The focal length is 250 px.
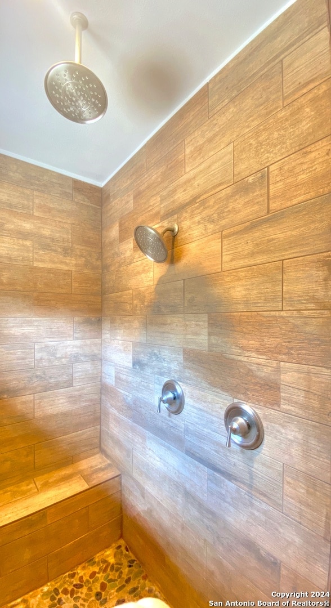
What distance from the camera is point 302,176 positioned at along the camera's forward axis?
73 centimetres

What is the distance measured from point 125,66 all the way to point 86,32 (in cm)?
16

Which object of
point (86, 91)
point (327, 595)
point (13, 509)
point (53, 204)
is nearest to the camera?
point (327, 595)

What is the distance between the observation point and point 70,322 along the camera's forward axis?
1.67 meters

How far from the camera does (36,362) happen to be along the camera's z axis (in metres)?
1.54

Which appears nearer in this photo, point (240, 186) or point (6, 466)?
point (240, 186)

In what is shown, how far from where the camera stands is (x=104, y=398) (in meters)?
1.73

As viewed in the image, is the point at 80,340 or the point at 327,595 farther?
the point at 80,340

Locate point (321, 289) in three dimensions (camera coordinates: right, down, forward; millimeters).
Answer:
(430, -40, 684)

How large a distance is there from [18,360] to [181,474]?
3.63 feet

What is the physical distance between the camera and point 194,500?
40.9 inches

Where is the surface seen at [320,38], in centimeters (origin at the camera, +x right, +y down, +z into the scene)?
(44, -75, 70)

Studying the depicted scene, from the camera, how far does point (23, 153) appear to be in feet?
4.93

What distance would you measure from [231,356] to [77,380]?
119 centimetres

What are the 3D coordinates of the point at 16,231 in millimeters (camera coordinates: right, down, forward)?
(-903, -437, 1495)

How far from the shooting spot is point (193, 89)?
3.55 feet

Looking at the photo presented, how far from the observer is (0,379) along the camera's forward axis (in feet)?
4.67

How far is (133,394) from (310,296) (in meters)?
1.09

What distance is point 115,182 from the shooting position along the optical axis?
169 centimetres

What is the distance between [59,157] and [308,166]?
56.9 inches

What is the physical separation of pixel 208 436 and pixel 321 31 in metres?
1.35

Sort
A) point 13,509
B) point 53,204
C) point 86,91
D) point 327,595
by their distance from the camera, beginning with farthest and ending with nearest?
point 53,204 → point 13,509 → point 86,91 → point 327,595

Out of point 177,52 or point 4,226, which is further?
point 4,226
